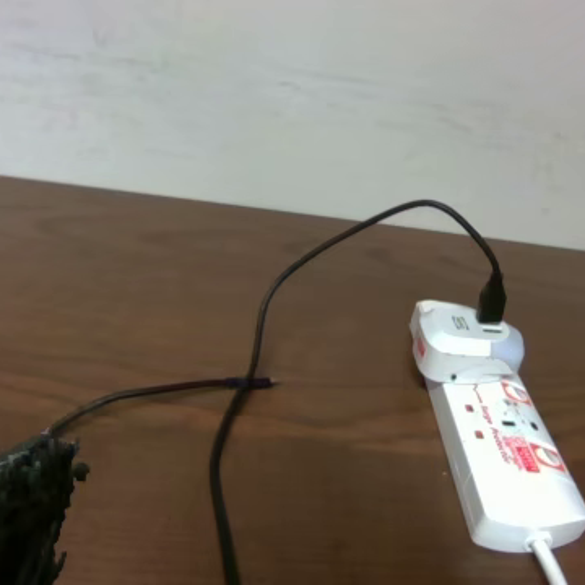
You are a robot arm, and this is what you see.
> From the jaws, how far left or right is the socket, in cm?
Right by 9.9cm.
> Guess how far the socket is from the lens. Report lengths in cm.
29.9cm.
